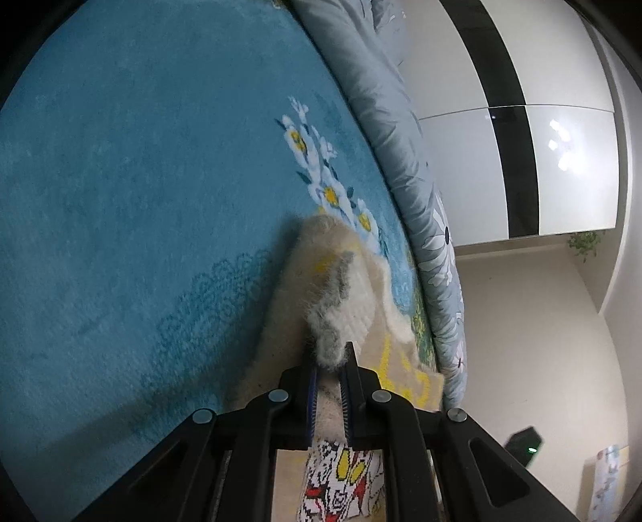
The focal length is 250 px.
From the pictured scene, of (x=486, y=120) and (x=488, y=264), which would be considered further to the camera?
(x=488, y=264)

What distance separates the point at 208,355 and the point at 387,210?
363 mm

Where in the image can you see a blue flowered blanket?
(120,180)

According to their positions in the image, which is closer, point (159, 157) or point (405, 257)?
point (159, 157)

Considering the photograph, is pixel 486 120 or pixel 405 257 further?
pixel 486 120

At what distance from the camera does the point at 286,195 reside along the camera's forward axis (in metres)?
0.174

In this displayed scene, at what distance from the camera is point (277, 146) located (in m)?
0.171

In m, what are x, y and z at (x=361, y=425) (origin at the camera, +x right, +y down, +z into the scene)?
(0.011, 0.044, 0.066)

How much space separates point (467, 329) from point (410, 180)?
2536 millimetres

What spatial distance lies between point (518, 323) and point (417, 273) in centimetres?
249.3

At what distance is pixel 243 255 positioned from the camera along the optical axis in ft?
0.437

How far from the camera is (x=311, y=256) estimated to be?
156 millimetres

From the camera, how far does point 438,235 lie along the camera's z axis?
1.552 feet

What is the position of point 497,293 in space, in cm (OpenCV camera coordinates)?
(213.0, 14.0, 249.3)

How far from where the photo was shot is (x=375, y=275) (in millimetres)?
230

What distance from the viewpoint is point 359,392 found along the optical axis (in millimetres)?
81

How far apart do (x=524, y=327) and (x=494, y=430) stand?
1178 mm

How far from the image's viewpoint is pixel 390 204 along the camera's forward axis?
0.416 meters
